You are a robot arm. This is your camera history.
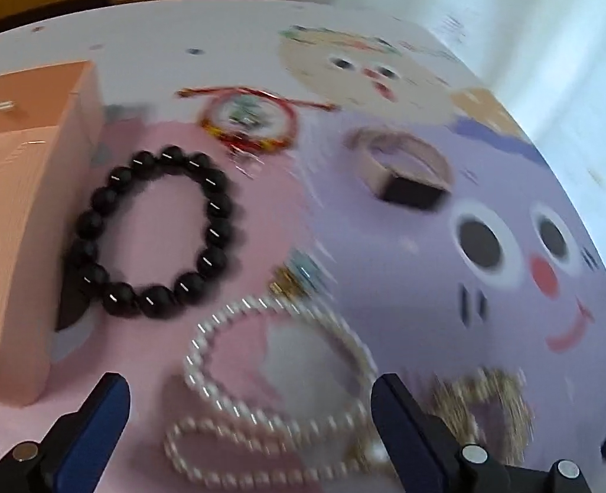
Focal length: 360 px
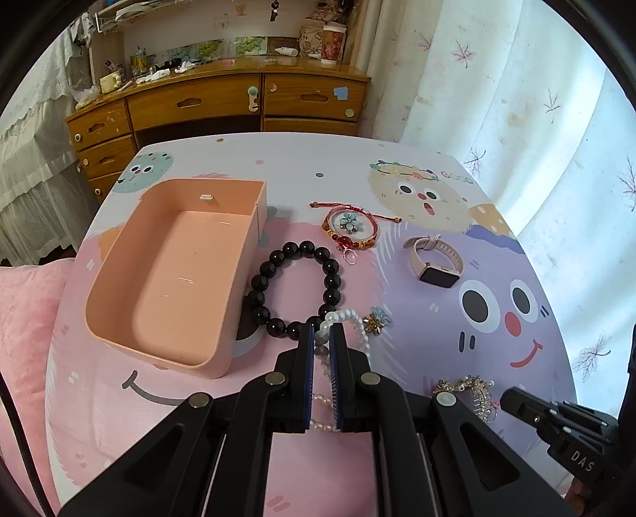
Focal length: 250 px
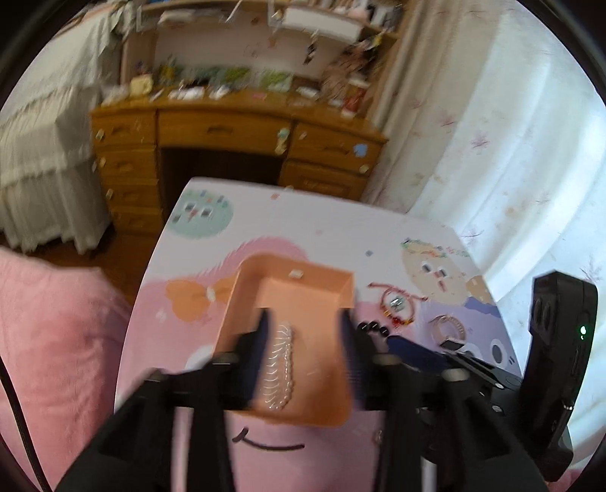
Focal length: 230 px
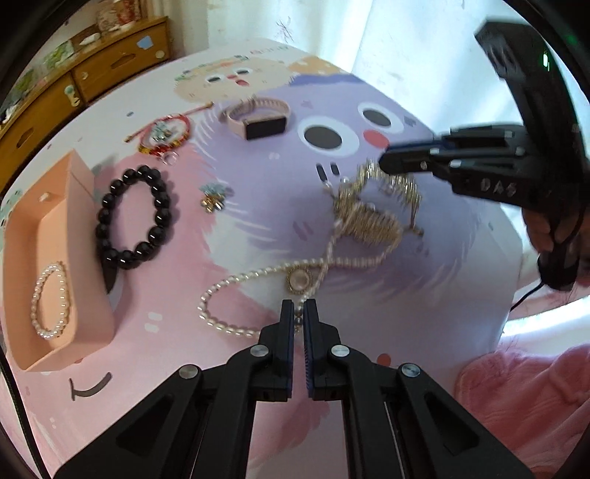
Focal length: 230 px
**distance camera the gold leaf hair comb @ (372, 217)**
Approximately 16 cm.

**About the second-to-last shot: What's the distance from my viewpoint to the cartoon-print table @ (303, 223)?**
Approximately 39 cm.

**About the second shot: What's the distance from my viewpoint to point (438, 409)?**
Approximately 6 cm.

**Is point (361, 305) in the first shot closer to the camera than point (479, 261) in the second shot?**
Yes.

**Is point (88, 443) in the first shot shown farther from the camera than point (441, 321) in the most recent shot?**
No.

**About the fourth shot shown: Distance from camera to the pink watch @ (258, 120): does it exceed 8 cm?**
Yes.

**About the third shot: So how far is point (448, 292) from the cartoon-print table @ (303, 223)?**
Approximately 30 cm.

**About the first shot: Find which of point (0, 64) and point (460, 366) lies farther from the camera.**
Point (0, 64).

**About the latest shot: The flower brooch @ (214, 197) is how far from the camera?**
Approximately 17 cm.

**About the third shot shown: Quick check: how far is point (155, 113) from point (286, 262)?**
Approximately 77 cm.

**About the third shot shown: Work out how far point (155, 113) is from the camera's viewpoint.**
Approximately 58 cm.

